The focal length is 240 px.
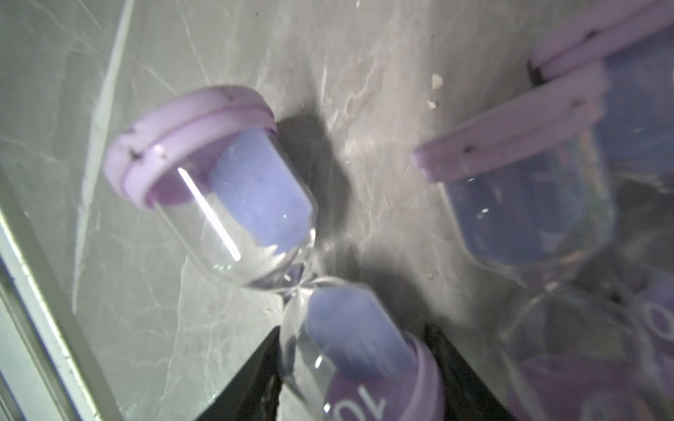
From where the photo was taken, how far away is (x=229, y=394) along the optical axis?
62 millimetres

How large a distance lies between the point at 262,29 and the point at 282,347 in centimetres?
10.0

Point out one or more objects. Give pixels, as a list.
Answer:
- lilac hourglass (251, 204)

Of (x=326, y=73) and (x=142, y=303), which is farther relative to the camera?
(x=142, y=303)

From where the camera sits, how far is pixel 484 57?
79mm

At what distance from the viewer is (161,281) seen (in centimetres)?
10.1

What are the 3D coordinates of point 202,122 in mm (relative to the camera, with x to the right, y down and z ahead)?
(-31, -17, 51)

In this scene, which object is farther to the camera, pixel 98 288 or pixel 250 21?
pixel 98 288

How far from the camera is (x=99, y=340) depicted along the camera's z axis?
109 mm

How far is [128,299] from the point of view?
0.104 m

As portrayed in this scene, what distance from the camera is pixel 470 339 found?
95mm

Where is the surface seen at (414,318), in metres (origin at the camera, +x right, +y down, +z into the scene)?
(0.029, 0.042, 0.095)

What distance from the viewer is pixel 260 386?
2.58 inches

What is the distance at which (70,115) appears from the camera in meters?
0.093

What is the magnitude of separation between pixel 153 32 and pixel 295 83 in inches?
2.16

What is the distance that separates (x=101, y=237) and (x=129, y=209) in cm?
1.9
